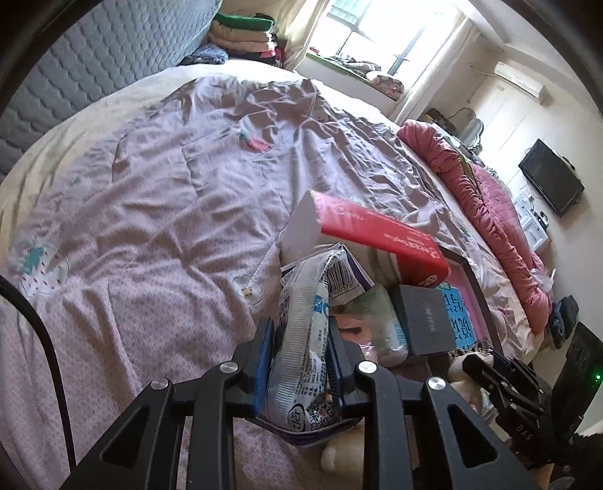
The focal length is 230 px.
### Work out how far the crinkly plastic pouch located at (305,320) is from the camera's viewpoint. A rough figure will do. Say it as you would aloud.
nine centimetres

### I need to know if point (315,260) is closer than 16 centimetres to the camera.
yes

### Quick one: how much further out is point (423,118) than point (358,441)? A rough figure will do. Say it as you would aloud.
two hundred thirty-three centimetres

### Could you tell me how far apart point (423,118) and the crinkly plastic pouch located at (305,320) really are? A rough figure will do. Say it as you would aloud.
three hundred sixty centimetres

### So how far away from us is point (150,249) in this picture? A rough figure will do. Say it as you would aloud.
eighteen centimetres

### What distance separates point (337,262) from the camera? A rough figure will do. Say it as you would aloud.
twelve centimetres

